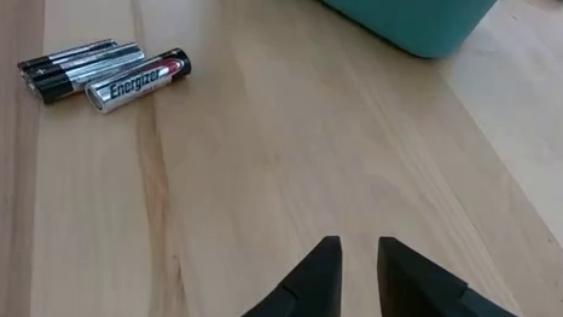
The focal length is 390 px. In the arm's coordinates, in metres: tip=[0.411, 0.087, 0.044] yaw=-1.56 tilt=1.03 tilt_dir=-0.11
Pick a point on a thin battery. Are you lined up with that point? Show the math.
Thin battery: pixel (64, 56)
Spot straight below the gripper: (322, 314)
Error right in the picture ≈ -0.128 m
Error up in the picture ≈ 0.103 m
Picture right, in the arm's axes = (cos(yaw), sin(yaw)) = (cos(-1.56), sin(-1.56)) = (0.011, -1.000)
Picture up, in the arm's axes = (-sin(yaw), cos(yaw)) = (1.000, 0.011)
Move = error right * picture right + error up * picture up = -0.128 * (0.011, -1.000) + 0.103 * (1.000, 0.011) = (0.102, 0.129) m
Goal = tip + move = (0.411, 0.087) + (0.102, 0.129) = (0.513, 0.216) m
Distance to move = sqrt(0.102^2 + 0.129^2) = 0.164 m
Lined up (within 0.02 m)? 0.164 >= 0.02, so no
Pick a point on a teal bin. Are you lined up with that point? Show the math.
Teal bin: pixel (422, 1)
Spot straight below the gripper: (322, 314)
Error right in the picture ≈ 0.052 m
Error up in the picture ≈ 0.179 m
Picture right, in the arm's axes = (cos(yaw), sin(yaw)) = (cos(-1.56), sin(-1.56)) = (0.011, -1.000)
Picture up, in the arm's axes = (-sin(yaw), cos(yaw)) = (1.000, 0.011)
Move = error right * picture right + error up * picture up = 0.052 * (0.011, -1.000) + 0.179 * (1.000, 0.011) = (0.180, -0.050) m
Goal = tip + move = (0.411, 0.087) + (0.180, -0.050) = (0.591, 0.037) m
Distance to move = sqrt(0.180^2 + (-0.050)^2) = 0.187 m
Lined up (within 0.02 m)? 0.187 >= 0.02, so no
